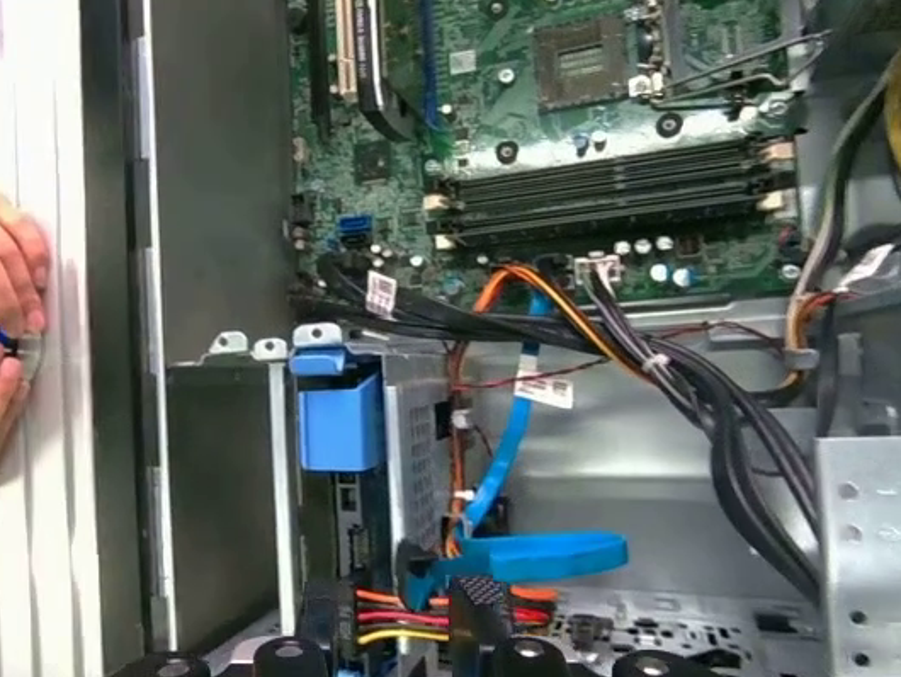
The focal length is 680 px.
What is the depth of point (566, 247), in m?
0.324
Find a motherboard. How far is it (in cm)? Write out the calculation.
Pixel: (558, 99)
Edges: (293, 117), (799, 117)
Apparent size = 799 - 293 = 506 px
Physical size ≈ 25.2 cm
Distance = focal length · physical size / apparent size = 680 · 25.2 / 506 = 33.9 cm
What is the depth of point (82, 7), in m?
0.242
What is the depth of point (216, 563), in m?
0.288
